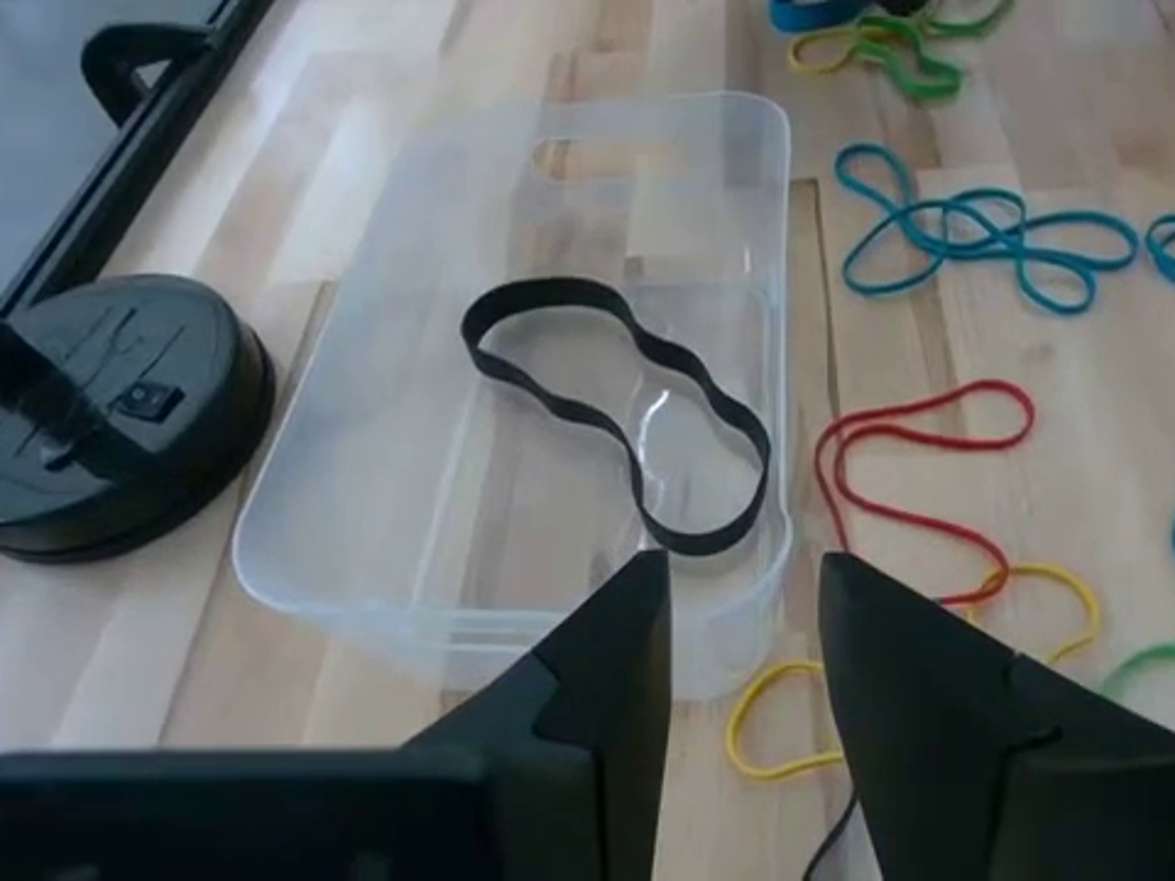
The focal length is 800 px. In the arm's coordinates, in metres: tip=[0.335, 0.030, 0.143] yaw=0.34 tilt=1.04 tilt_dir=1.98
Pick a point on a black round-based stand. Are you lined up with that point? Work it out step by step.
Black round-based stand: at (89, 424)
Spot straight below the gripper: (779, 837)
Offset right in the image ≈ -0.243 m
Offset up in the image ≈ 0.139 m
Image right, in the arm's axes = (cos(yaw), sin(yaw)) = (cos(0.34), sin(0.34)) = (0.943, 0.333)
Image up, in the arm's axes = (-sin(yaw), cos(yaw)) = (-0.333, 0.943)
Move = offset right × image right + offset up × image up = -0.243 × (0.943, 0.333) + 0.139 × (-0.333, 0.943) = (-0.275, 0.050) m
New position = tip + move = (0.335, 0.030) + (-0.275, 0.050) = (0.060, 0.080) m
Length of the move = √((-0.275)² + 0.050²) = 0.280 m
Lined up (within 0.02 m)? 0.280 ≥ 0.02, so no
